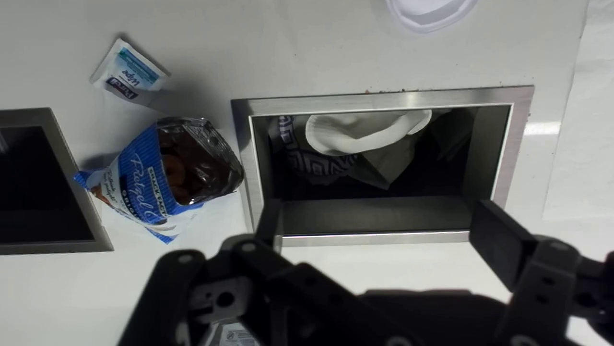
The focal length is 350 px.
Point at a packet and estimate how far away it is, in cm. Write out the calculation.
Location: (128, 184)
Opposite edges: (118, 211), (217, 131)
Size in pixels = √((217 - 118)² + (211 - 131)²) = 127 px
Physical size ≈ 11.8 cm
Depth = focal length · physical size / size in pixels = 350 · 11.8 / 127 = 32.5 cm
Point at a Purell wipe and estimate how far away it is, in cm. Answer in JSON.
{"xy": [128, 76], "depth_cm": 33.3}
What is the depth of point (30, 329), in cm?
54.4
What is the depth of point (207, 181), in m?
0.303
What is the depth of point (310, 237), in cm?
42.8
